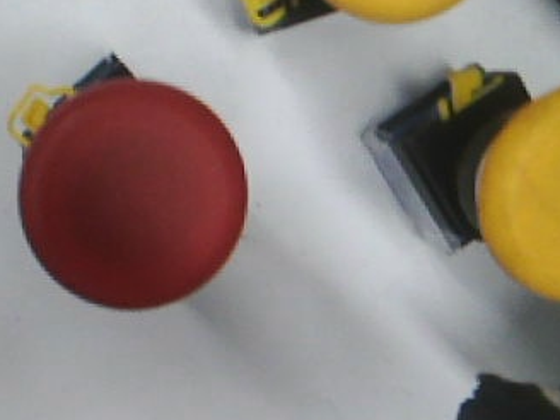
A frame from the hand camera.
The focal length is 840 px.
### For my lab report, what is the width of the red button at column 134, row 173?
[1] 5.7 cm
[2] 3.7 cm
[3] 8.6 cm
2

